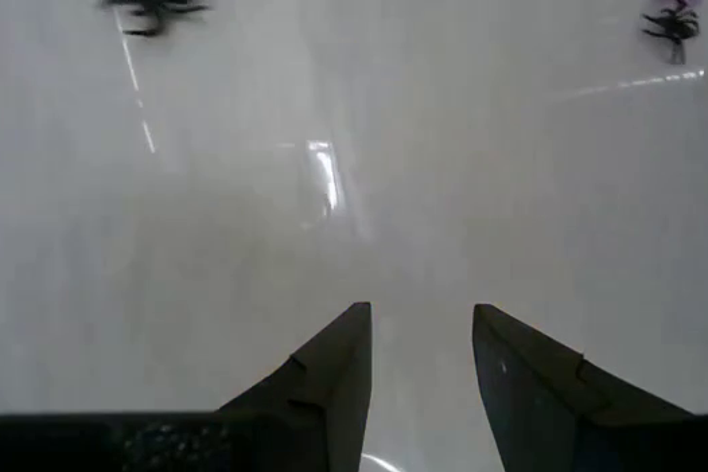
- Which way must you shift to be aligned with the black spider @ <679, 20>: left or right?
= right
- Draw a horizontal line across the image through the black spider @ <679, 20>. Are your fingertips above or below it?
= below
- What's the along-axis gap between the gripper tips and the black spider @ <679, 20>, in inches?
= 5.4
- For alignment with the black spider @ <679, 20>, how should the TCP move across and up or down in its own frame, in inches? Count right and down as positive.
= (5.2, -3.4)
